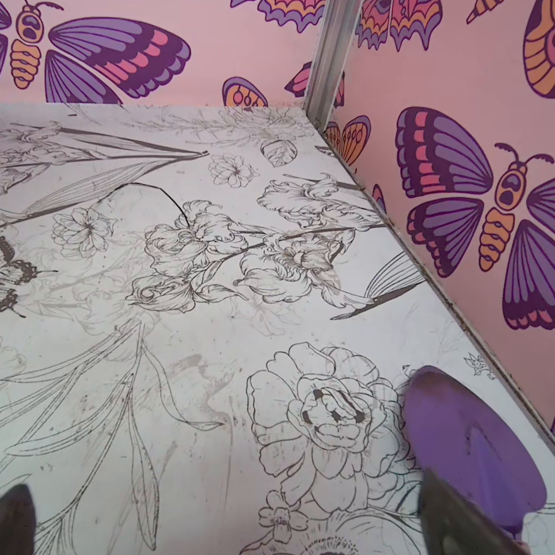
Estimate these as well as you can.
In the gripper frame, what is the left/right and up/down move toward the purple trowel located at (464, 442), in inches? right 5.5 and down 3.5
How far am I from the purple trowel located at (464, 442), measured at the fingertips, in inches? 7.5
